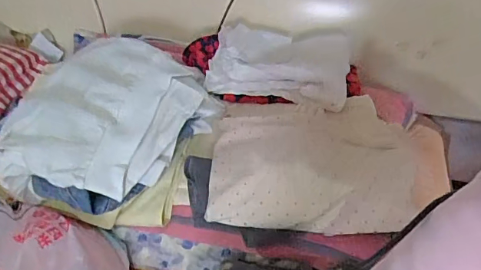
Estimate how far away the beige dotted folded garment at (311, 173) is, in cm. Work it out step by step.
Edges: (209, 177), (415, 166)
Actual size ~ 30.7 cm
Size in pixels = sqrt((415 - 209)**2 + (177 - 166)**2) = 206 px
Focal length ~ 440 px
Distance from the camera = focal length * actual size / size in pixels = 440 * 30.7 / 206 = 65.6 cm
